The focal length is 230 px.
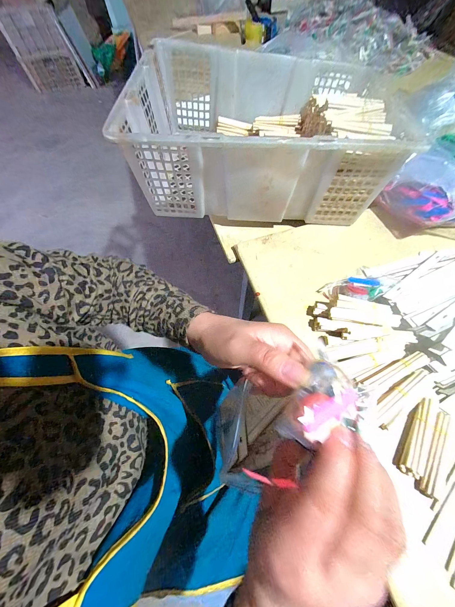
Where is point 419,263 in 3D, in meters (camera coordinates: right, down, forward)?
(0.367, -0.077, 0.431)

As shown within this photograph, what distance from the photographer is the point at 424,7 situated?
2.936ft

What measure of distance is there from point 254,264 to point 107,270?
0.830 ft

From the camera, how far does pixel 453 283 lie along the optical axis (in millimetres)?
389

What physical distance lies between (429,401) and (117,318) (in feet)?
1.49

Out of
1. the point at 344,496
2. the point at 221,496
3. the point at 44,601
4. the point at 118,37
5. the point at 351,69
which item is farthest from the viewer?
the point at 118,37

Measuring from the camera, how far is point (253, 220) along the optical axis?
1.565 ft

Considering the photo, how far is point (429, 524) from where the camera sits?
0.26m

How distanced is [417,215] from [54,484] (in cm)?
63.7

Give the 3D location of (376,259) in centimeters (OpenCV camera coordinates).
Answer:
(29.0, -8.6, 43.8)

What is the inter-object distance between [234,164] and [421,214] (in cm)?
36.6

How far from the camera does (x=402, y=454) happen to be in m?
0.29

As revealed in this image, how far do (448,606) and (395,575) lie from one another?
0.167 feet

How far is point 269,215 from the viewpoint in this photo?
18.03 inches

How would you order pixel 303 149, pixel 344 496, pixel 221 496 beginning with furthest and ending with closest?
pixel 221 496 → pixel 303 149 → pixel 344 496

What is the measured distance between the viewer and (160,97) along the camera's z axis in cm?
50.0

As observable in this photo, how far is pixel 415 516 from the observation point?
0.27 meters

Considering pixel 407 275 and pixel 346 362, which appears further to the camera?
pixel 407 275

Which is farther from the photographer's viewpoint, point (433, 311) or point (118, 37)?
point (118, 37)

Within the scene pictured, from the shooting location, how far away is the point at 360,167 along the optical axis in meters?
0.36

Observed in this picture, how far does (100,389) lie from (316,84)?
75.0 centimetres

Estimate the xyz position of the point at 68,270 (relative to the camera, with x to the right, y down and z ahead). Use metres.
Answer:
(-0.180, -0.037, 0.255)

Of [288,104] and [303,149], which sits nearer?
[303,149]
